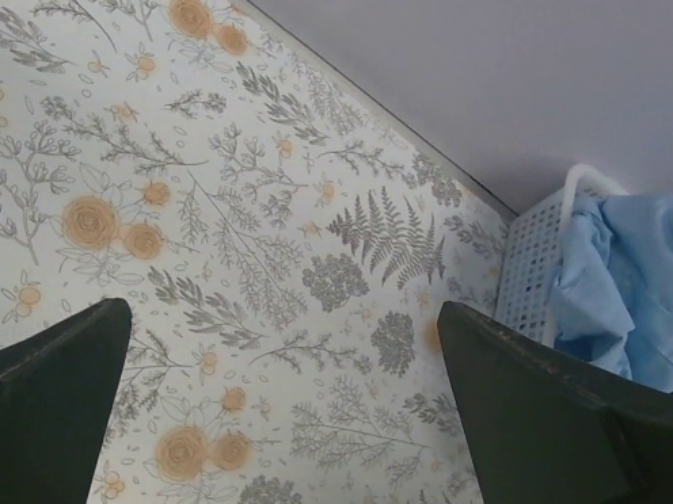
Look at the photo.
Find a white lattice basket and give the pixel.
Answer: (529, 264)
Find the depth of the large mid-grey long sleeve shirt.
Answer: no large mid-grey long sleeve shirt visible
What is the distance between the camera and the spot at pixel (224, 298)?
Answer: 423 millimetres
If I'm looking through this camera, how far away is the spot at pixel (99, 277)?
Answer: 366 millimetres
